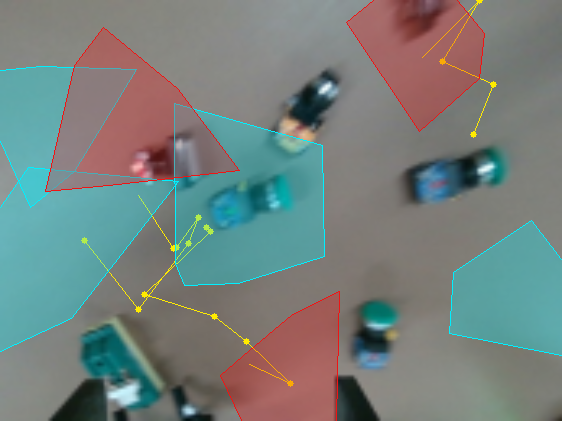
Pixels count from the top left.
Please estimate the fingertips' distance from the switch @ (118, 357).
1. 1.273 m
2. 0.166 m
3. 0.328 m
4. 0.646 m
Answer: 3.
